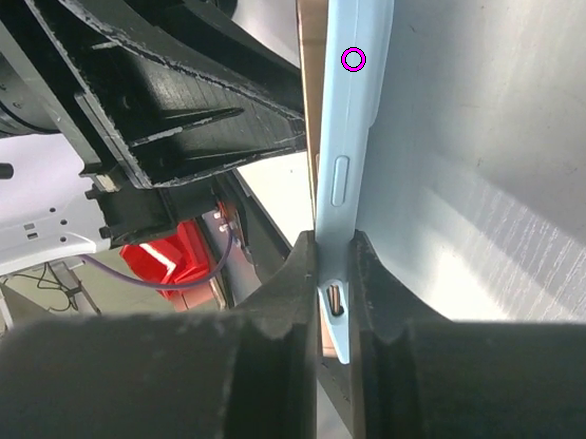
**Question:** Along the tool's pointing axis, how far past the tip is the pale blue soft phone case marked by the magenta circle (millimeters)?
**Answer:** 9 millimetres

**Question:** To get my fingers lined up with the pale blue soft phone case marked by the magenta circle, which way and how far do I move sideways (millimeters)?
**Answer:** right 5 millimetres

